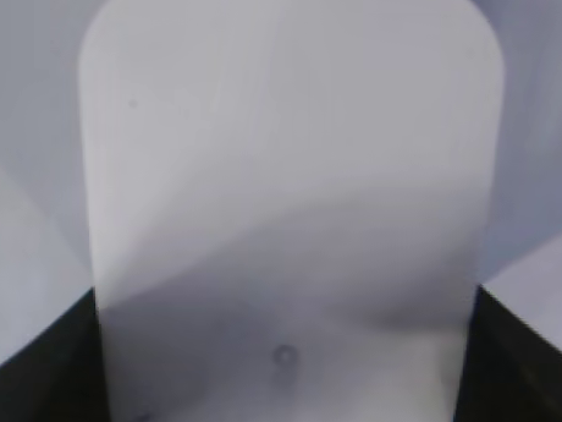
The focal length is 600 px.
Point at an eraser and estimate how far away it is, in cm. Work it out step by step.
Position in the image: (291, 184)
Edge pixels: (89, 235), (479, 235)
Apparent size = 479 - 89 = 390 px
Actual size ≈ 6.0 cm
Distance from the camera = focal length · actual size / apparent size = 600 · 6.0 / 390 = 9.2 cm
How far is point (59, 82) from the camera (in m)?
0.121
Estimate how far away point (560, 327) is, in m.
0.146
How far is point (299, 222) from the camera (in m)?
0.091
